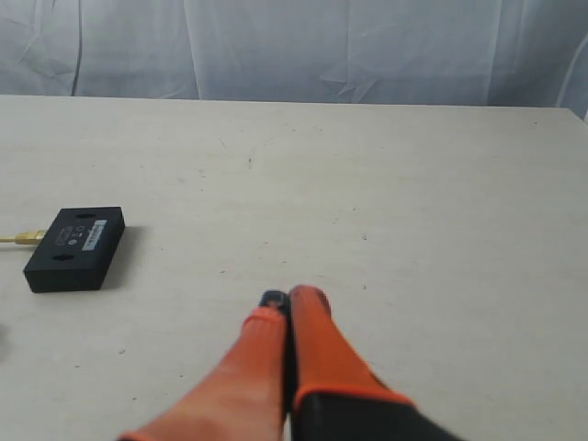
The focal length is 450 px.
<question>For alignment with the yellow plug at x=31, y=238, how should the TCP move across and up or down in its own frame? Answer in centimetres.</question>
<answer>Left by 21.9 cm and down by 9.4 cm</answer>
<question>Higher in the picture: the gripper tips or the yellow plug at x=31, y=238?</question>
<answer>The yellow plug at x=31, y=238</answer>
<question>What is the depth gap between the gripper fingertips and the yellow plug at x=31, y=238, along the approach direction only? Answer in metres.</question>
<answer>0.255 m</answer>
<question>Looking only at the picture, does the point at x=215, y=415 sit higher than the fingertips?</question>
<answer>No</answer>
